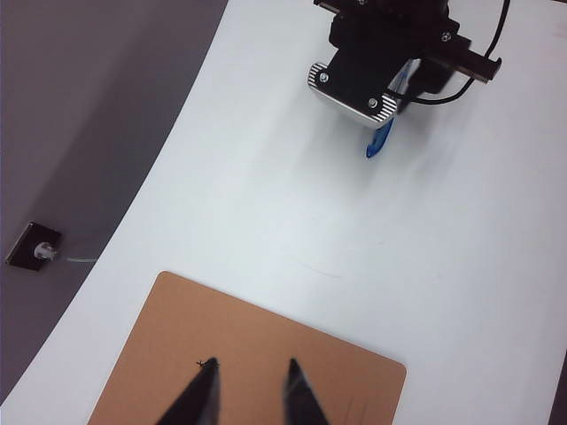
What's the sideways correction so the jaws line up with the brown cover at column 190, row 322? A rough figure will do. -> The horizontal offset in the image from the tool tip to the brown cover at column 190, row 322 is 0.09 m left.
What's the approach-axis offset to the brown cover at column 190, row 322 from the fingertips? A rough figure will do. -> The fingertips would draw level with the brown cover at column 190, row 322 after a forward move of 0.22 m.
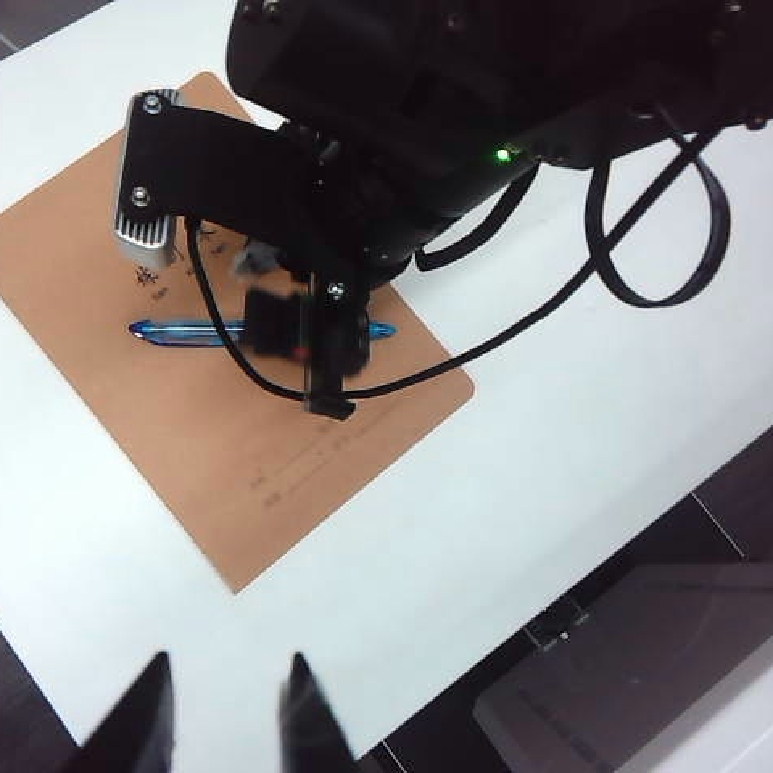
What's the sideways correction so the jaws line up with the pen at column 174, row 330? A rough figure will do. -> The horizontal offset in the image from the tool tip to the pen at column 174, row 330 is 0.06 m left.
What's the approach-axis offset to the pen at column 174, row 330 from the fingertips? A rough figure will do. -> The fingertips would draw level with the pen at column 174, row 330 after a forward move of 0.31 m.
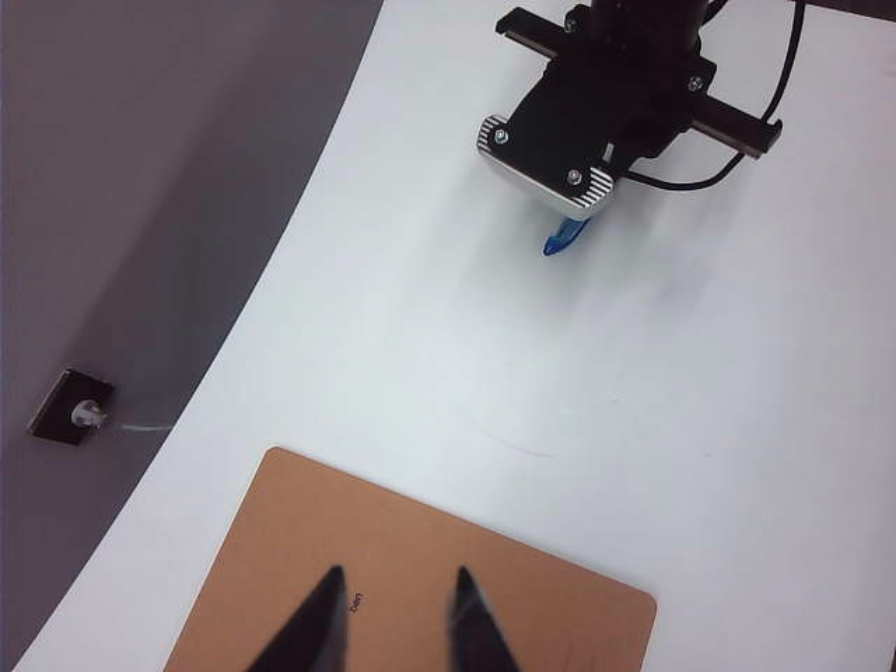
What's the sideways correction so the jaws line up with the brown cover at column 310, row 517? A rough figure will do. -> The horizontal offset in the image from the tool tip to the brown cover at column 310, row 517 is 0.09 m left.
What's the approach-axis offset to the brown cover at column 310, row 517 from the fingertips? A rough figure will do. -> The fingertips would draw level with the brown cover at column 310, row 517 after a forward move of 0.23 m.
